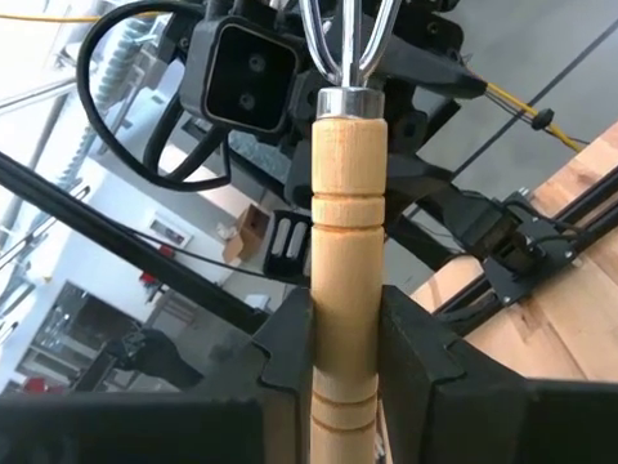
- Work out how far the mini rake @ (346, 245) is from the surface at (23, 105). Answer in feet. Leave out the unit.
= 15.0
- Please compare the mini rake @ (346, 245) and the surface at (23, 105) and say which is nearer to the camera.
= mini rake @ (346, 245)
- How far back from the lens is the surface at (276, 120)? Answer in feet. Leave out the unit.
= 0.7
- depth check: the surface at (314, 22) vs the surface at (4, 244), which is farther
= surface at (4, 244)
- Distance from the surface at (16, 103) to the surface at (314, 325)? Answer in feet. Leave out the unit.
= 14.7
